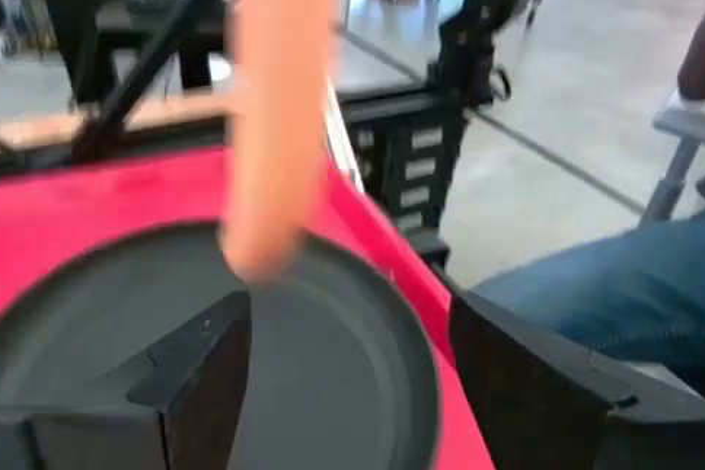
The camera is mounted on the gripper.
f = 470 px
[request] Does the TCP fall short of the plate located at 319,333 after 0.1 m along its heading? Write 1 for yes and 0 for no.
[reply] 1
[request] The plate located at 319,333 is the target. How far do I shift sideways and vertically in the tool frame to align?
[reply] left by 0.004 m, down by 0.101 m
